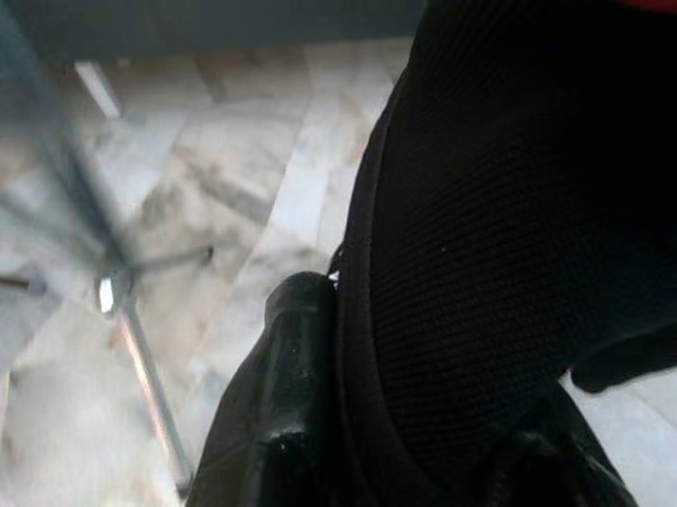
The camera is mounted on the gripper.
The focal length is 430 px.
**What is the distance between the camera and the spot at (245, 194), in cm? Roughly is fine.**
98 centimetres.

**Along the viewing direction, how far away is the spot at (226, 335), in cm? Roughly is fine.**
81 centimetres.

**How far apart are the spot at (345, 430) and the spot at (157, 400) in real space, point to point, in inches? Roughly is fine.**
25 inches.

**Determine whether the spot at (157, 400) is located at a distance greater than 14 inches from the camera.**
Yep.

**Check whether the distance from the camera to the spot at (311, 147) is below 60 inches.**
Yep.

